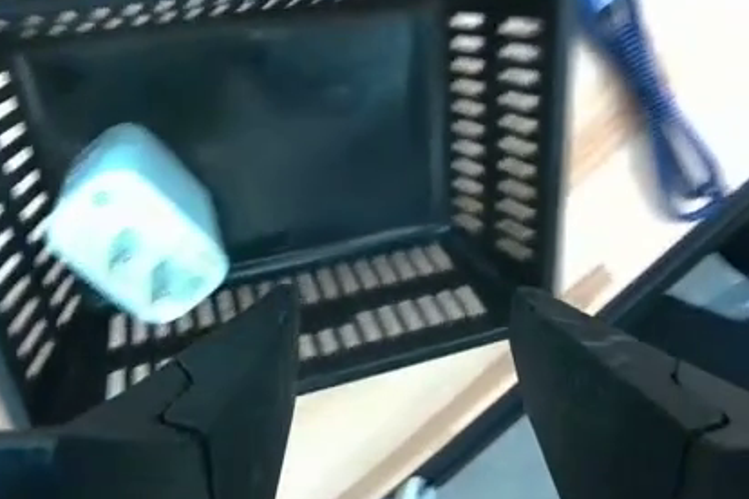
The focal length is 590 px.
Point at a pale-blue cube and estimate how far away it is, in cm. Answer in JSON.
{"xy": [136, 223], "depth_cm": 13.6}
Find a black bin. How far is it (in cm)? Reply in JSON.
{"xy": [503, 116], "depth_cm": 16.8}
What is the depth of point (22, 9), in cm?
10.9
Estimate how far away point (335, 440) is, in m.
0.25
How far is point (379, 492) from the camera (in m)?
0.27
